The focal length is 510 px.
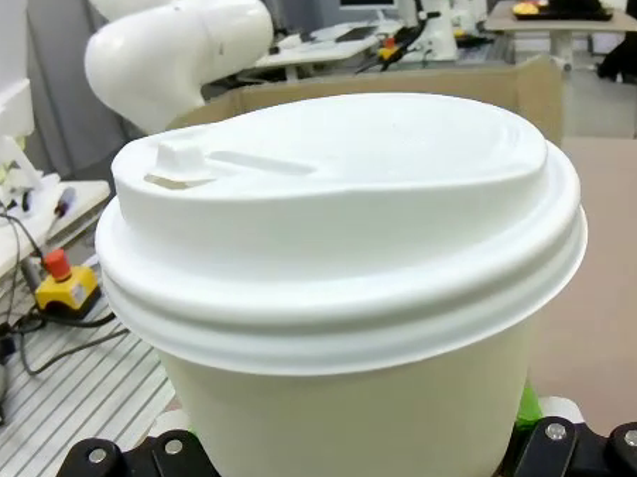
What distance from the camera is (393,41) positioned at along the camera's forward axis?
2.171 meters

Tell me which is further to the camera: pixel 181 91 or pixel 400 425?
pixel 181 91

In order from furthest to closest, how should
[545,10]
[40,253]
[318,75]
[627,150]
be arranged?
1. [318,75]
2. [545,10]
3. [40,253]
4. [627,150]

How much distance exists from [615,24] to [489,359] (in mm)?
1884

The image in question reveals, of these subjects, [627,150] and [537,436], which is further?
[627,150]

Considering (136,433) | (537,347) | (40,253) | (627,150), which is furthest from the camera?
(40,253)

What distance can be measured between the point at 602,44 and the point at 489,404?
500.5 centimetres

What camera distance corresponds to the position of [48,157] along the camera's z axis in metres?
3.524

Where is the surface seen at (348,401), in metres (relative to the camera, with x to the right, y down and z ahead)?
(0.004, 0.023, 0.070)

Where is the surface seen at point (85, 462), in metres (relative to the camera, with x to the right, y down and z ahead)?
(-0.048, 0.046, 0.091)

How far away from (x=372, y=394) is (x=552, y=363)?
0.300m

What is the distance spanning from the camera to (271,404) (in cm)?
7.2

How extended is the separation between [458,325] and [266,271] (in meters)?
0.025

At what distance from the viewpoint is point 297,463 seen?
0.261ft

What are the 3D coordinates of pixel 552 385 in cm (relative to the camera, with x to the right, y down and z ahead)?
(15.1, 9.7, 30.2)

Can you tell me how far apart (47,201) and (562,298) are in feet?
2.928

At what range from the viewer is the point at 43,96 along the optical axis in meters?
3.376

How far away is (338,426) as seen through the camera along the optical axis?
2.88 inches

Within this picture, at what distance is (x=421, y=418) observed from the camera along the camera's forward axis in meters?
0.074

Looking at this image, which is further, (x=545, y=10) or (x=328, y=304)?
(x=545, y=10)

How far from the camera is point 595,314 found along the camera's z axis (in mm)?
351

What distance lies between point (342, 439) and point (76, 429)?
58.3 centimetres

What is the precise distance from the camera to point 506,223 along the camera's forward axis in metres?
0.067
